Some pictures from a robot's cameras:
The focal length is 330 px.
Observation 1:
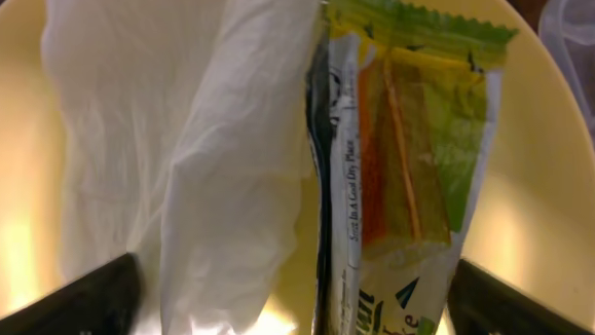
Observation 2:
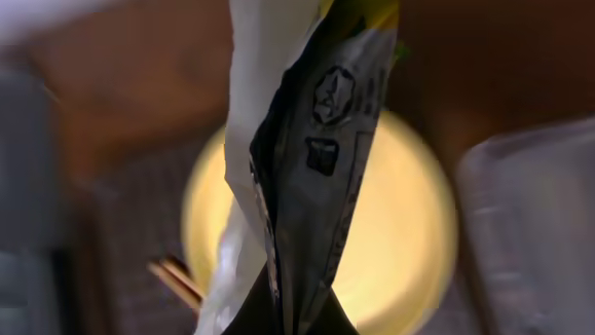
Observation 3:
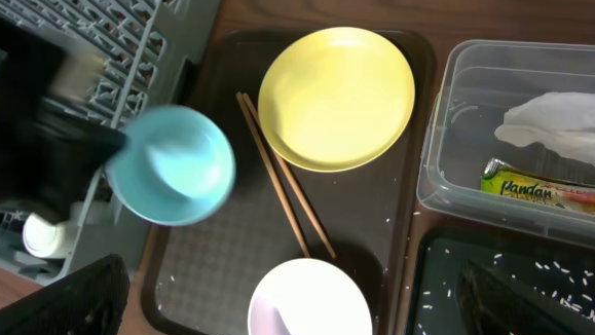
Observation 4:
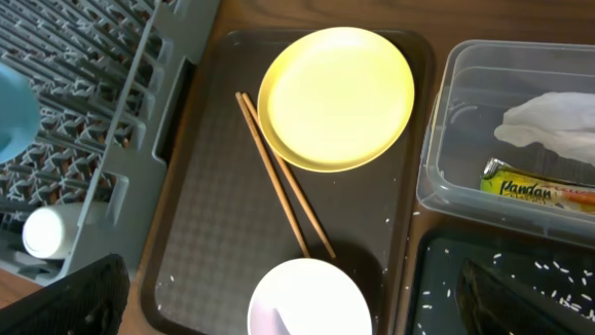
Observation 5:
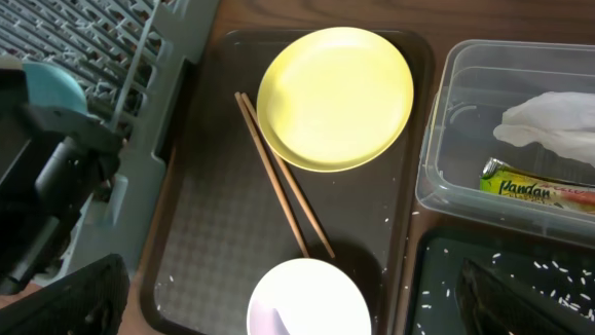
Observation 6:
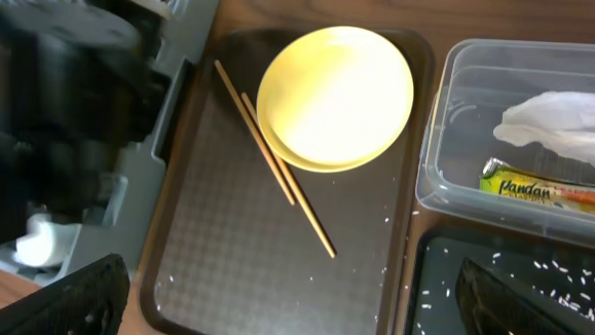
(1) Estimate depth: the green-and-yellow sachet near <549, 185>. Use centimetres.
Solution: 31.5 cm
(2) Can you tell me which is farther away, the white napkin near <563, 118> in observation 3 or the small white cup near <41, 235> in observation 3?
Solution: the small white cup
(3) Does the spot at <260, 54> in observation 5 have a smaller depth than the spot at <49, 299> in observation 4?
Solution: no
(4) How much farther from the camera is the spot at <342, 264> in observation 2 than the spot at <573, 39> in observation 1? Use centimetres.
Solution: 14.4 cm
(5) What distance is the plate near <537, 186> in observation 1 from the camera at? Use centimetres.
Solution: 10.5 cm
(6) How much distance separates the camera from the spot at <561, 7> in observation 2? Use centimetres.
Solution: 24.1 cm
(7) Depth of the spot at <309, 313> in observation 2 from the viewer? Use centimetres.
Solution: 6.5 cm
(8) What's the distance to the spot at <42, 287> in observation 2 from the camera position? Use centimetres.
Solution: 26.3 cm
